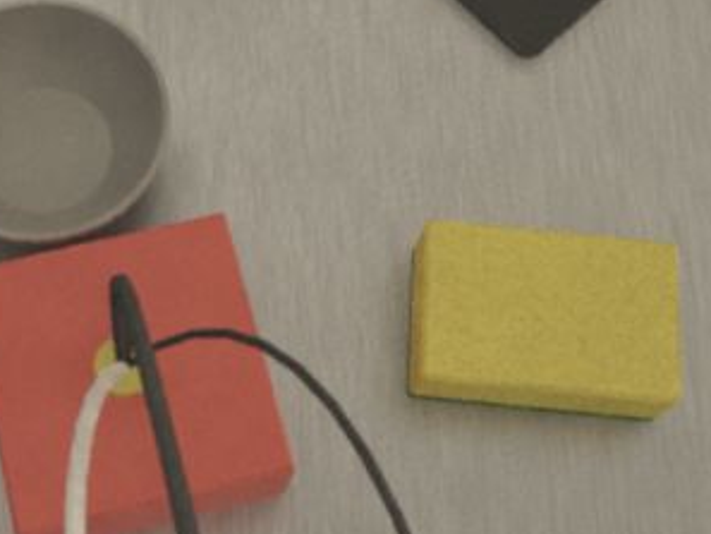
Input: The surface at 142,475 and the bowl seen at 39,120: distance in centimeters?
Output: about 19.2 centimeters
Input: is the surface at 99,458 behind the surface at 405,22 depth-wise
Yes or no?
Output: no
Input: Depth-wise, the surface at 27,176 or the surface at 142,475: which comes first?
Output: the surface at 142,475
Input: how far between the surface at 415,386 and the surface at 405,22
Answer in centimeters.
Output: about 18.8 centimeters
